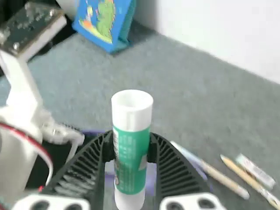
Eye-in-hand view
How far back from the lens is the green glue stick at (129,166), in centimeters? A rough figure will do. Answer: The green glue stick at (129,166) sits about 12 centimeters away.
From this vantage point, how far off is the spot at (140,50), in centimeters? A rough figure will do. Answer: Estimated at 60 centimeters.
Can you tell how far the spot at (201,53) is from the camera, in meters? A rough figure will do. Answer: Its depth is about 0.56 meters.
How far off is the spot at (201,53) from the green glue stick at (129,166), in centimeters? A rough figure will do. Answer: It's about 50 centimeters.
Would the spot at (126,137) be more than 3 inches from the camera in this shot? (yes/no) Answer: Yes.
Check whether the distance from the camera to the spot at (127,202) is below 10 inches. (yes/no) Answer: Yes.
